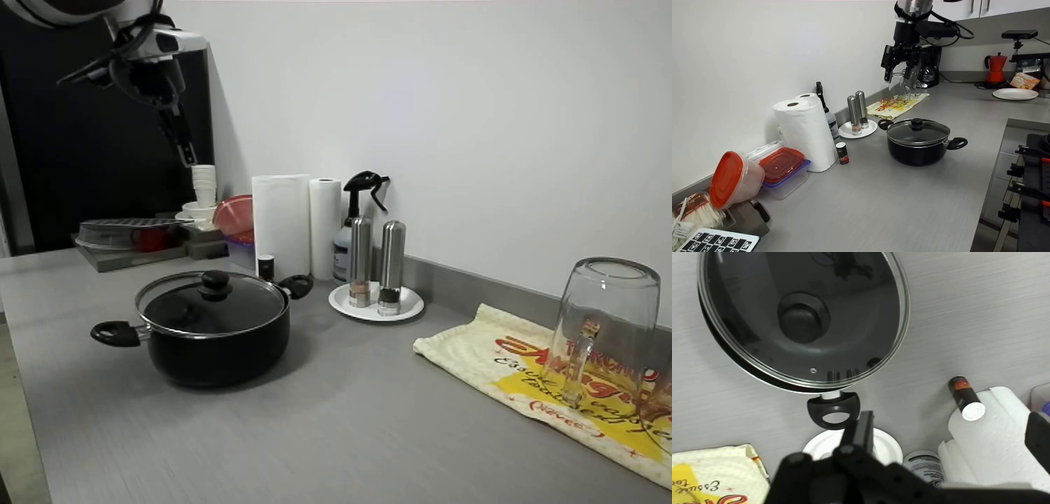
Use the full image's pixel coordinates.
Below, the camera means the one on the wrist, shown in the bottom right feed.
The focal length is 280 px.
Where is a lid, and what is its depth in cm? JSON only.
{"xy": [857, 335], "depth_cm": 44.8}
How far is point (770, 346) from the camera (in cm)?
40.9
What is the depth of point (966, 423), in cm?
54.1
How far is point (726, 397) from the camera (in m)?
0.521
